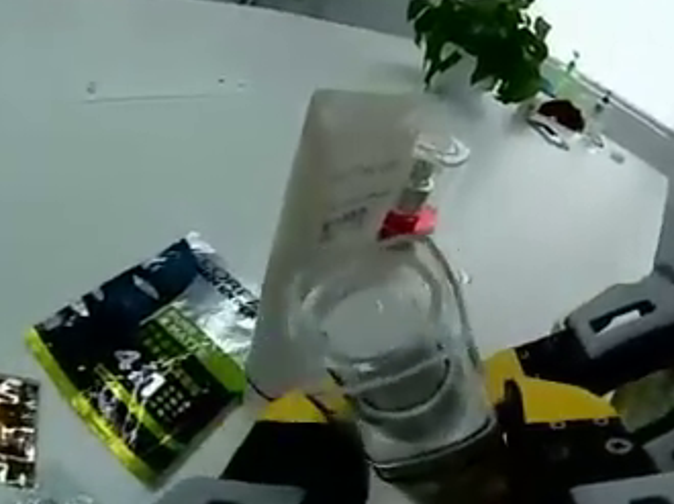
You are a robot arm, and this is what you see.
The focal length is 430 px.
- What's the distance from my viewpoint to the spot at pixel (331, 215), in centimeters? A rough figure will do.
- The spot at pixel (331, 215) sits about 15 centimeters away.
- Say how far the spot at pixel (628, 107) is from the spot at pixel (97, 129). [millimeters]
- About 2364 millimeters.
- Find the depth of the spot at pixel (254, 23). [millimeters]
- Depth: 915 millimeters.
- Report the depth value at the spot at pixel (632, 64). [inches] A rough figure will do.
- The depth is 69 inches.
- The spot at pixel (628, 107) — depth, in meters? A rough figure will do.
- 1.81 meters from the camera.
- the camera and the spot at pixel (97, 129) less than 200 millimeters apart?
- No.
